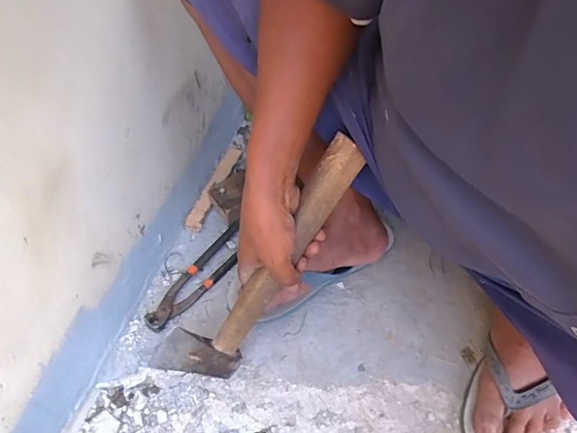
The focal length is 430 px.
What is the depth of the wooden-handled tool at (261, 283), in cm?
47.8
